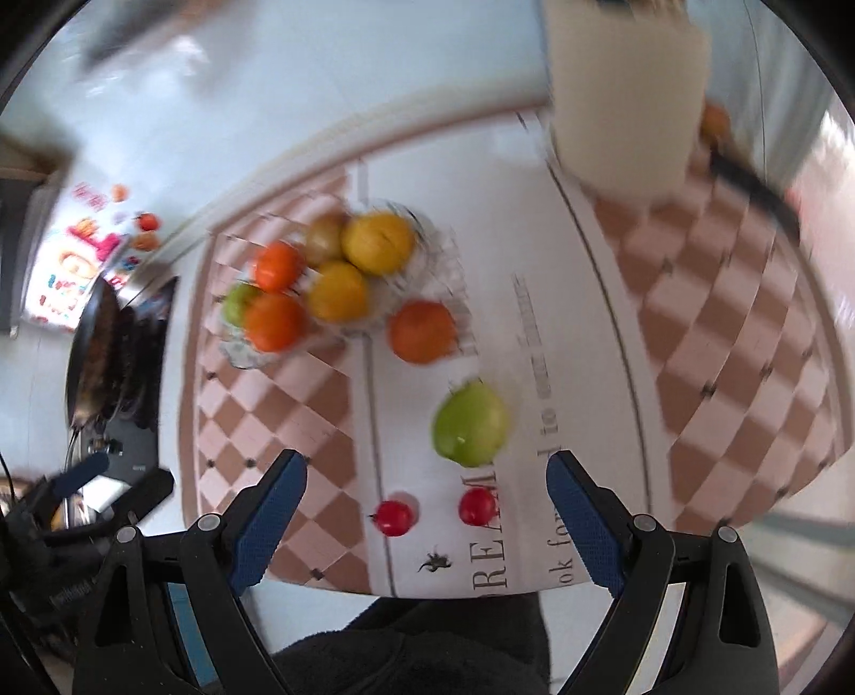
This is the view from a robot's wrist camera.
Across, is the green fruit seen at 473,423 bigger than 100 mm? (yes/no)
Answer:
No
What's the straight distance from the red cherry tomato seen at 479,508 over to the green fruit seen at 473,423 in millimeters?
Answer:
About 67 mm
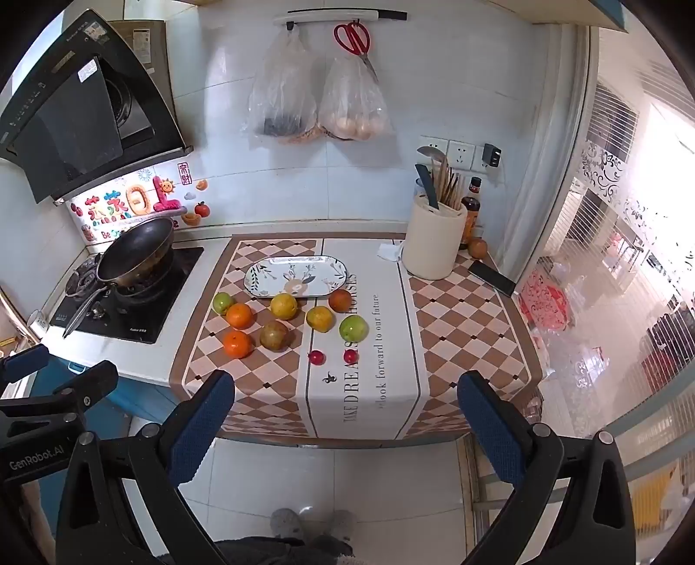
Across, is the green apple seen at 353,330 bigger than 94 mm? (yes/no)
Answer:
No
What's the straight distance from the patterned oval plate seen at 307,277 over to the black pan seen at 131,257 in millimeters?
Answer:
About 639 mm
